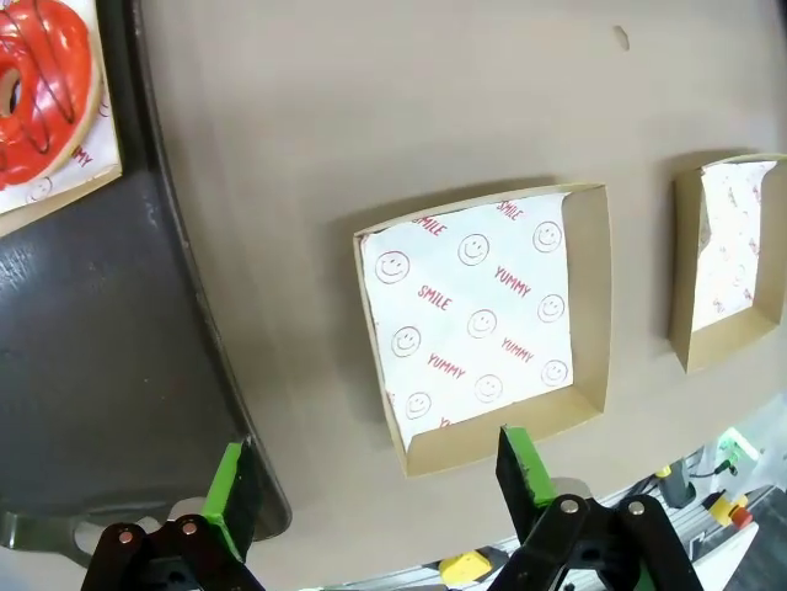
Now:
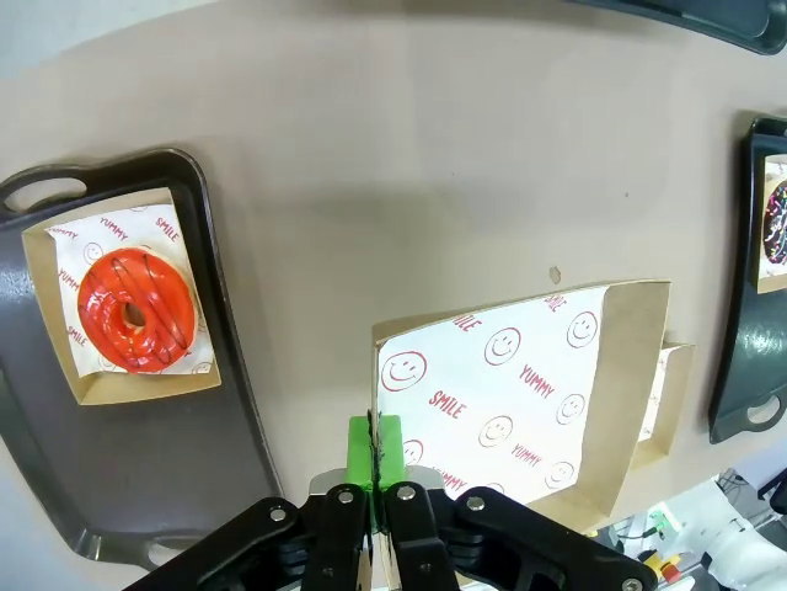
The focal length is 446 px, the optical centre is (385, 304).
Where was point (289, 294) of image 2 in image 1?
[244, 45]
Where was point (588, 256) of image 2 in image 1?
[656, 25]
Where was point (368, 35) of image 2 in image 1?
out of view
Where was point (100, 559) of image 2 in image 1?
[17, 547]
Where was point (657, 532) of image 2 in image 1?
[728, 467]
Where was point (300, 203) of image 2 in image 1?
out of view
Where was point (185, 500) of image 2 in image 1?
[105, 440]
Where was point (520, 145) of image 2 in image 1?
out of view
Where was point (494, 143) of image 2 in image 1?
out of view
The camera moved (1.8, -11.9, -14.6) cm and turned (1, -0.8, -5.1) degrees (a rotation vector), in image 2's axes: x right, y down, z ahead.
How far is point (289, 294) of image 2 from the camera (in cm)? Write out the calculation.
In image 1: (244, 45)
Lens distortion: too large to triangulate
Estimated depth: about 33.0 cm
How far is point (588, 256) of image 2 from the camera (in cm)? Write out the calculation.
In image 1: (656, 25)
Lens distortion: too large to triangulate
Estimated depth: about 35.4 cm
